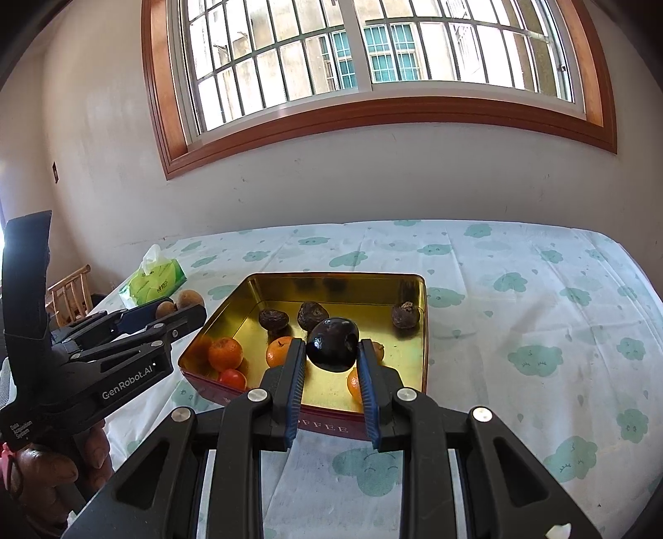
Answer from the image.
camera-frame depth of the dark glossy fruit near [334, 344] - 4.6 in
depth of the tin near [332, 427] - 7.0 in
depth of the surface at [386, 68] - 23.3 in
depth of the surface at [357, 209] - 26.8 in
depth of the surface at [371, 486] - 5.8 in
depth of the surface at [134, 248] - 44.5 in
